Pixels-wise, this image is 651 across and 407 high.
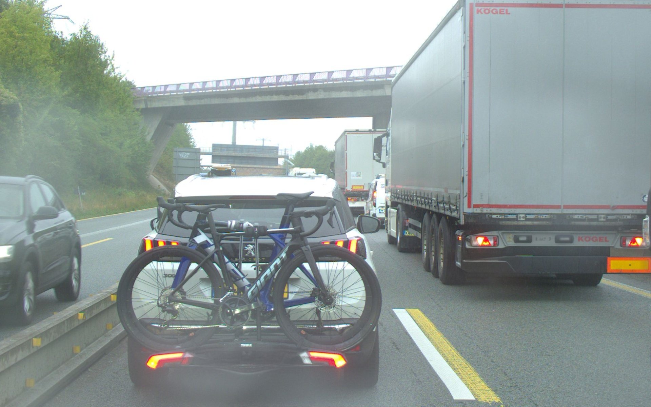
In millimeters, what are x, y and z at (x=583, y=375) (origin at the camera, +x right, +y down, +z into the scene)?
(2108, 1418, 9433)

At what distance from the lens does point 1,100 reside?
46289 millimetres

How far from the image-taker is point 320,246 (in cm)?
722

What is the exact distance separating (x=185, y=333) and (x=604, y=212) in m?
8.66

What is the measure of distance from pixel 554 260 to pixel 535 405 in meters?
12.6

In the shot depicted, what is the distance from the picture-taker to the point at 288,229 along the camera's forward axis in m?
7.33

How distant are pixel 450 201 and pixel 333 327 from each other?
1034 cm

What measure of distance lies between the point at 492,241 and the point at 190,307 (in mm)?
7925

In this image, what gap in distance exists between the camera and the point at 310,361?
711 cm

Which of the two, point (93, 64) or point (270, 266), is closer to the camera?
point (270, 266)

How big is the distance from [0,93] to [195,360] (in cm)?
4161

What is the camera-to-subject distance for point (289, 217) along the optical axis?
7.35m

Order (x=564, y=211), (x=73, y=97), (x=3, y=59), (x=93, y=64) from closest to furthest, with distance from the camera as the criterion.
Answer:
1. (x=564, y=211)
2. (x=3, y=59)
3. (x=73, y=97)
4. (x=93, y=64)

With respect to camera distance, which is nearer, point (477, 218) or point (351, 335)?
point (351, 335)

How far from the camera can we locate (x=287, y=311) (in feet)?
23.7

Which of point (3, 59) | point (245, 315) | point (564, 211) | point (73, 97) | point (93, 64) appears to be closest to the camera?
point (245, 315)

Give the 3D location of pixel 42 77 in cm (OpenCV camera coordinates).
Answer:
(-1352, -583, 5590)

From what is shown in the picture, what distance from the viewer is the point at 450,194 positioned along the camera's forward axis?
1754cm

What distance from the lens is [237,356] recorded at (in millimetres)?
7095

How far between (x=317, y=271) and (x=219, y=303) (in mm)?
681

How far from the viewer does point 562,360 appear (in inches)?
404

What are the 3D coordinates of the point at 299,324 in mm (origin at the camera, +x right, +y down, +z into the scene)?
(-158, 810, 7604)

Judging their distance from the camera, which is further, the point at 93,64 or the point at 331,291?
the point at 93,64
